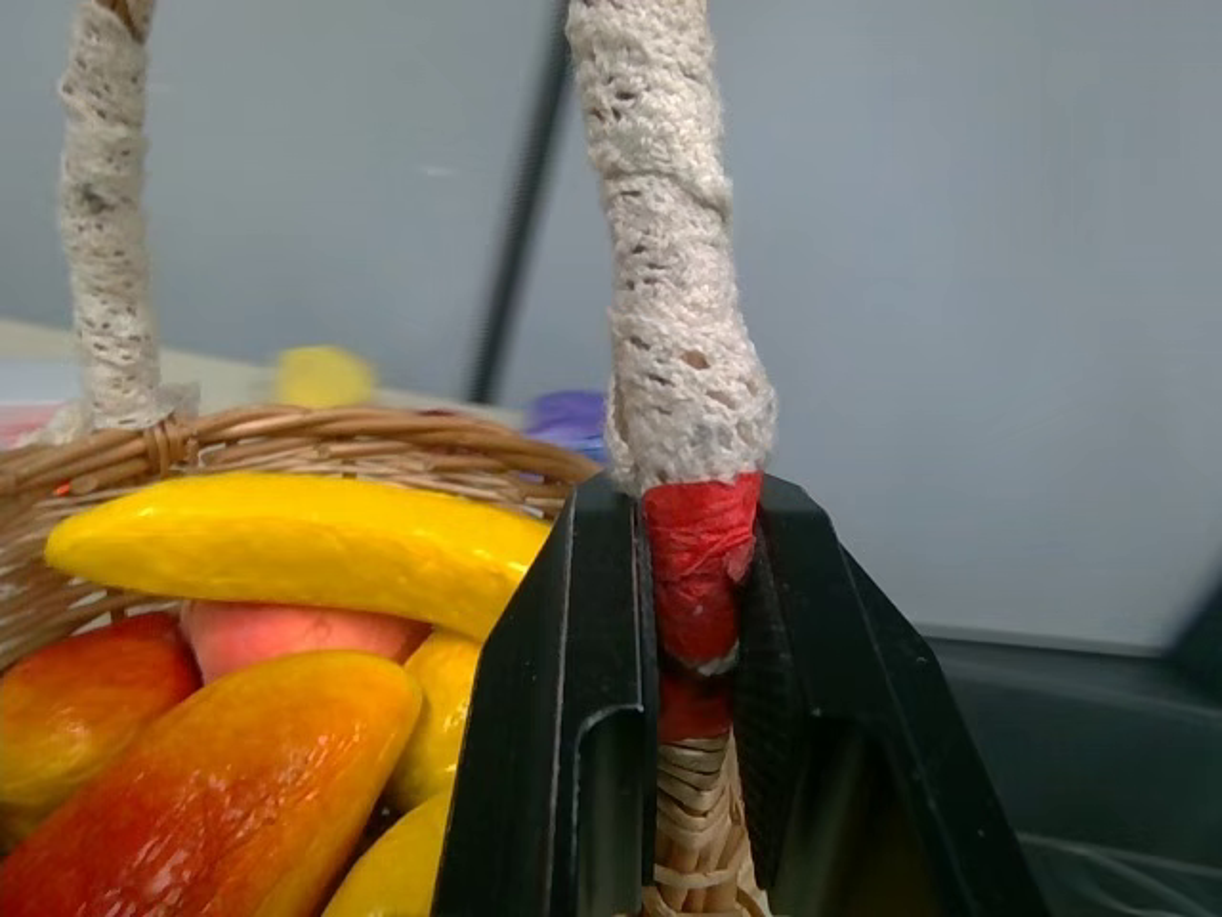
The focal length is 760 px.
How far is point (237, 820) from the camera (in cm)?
14.1
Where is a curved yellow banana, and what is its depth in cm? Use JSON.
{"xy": [243, 535], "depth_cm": 18.4}
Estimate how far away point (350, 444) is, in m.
0.237
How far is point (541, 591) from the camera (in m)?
0.069
